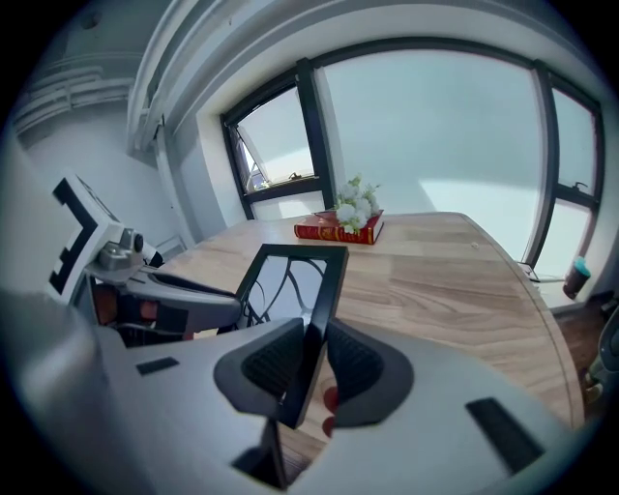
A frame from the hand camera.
Compared with pixel [395, 342], is pixel [256, 313] closer to the camera?

no

In this photo, does pixel [188, 177] lie less than 200 cm from the point the shot was taken from?

yes

Pixel [232, 285] further away than pixel [405, 221]?

no

Pixel [199, 227] vs pixel [362, 270]: is the first one nearer the camera?

no

